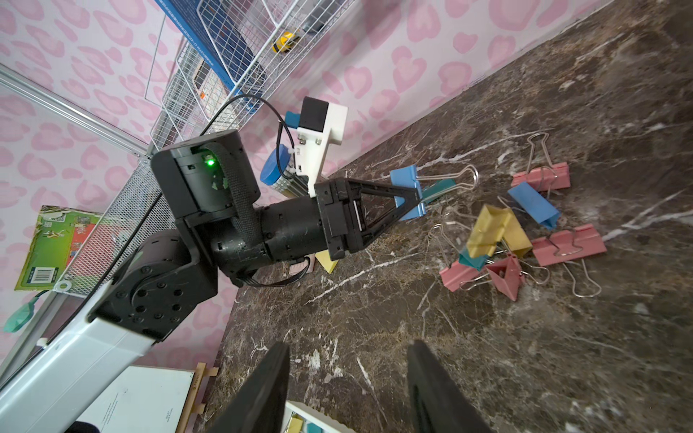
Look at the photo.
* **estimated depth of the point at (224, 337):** 29.0 in
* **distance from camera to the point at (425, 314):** 12.6 in
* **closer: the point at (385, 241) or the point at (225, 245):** the point at (225, 245)
